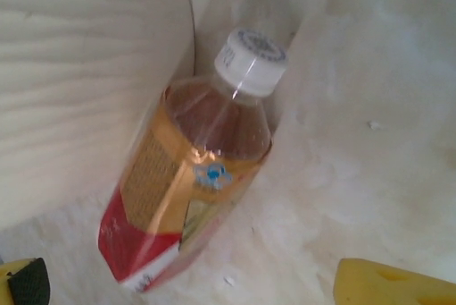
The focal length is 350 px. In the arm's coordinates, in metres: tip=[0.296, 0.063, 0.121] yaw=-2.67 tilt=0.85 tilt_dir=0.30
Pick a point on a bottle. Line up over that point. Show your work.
Bottle: pixel (189, 171)
Spot straight below the gripper: (367, 167)
Error right in the image ≈ -0.056 m
Error up in the image ≈ -0.002 m
Image right, in the arm's axes = (cos(yaw), sin(yaw)) = (cos(-2.67), sin(-2.67)) = (-0.891, -0.454)
Image up, in the arm's axes = (-sin(yaw), cos(yaw)) = (0.454, -0.891)
Move = error right · image right + error up · image up = -0.056 · (-0.891, -0.454) + (-0.002) · (0.454, -0.891) = (0.049, 0.027) m
Target = tip + move = (0.296, 0.063) + (0.049, 0.027) = (0.345, 0.090) m
Length of the move = √(0.049² + 0.027²) = 0.056 m
Lined up to begin with (within 0.02 m)? 0.056 ≥ 0.02, so no
